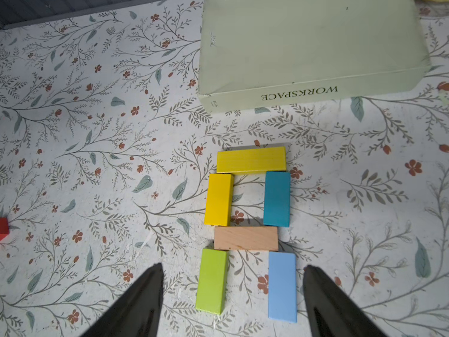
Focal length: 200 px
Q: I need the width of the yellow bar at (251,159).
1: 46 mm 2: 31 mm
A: 2
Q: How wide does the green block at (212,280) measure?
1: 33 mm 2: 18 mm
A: 1
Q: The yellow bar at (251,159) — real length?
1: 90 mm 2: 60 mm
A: 1
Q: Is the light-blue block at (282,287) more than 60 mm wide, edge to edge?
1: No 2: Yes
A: 1
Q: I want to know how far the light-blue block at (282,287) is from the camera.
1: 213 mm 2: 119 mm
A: 1
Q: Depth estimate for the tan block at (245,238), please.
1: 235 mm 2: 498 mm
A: 1
